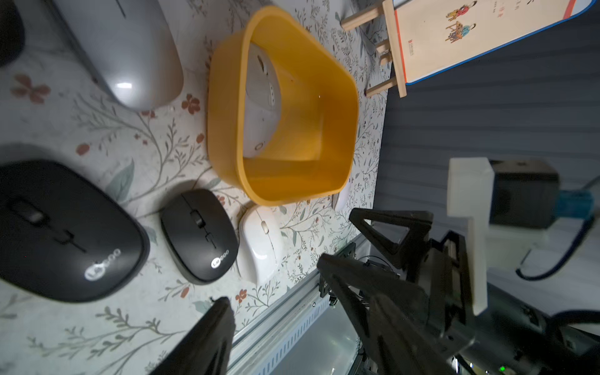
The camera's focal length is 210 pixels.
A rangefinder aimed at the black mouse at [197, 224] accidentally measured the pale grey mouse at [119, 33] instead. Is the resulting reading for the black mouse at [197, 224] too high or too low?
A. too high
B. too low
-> B.
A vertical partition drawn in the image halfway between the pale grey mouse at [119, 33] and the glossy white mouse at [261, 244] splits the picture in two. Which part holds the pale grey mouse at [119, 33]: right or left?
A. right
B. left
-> B.
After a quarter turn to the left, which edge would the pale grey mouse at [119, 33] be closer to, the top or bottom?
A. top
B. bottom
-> B.
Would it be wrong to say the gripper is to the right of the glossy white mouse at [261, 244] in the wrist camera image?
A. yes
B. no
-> B.
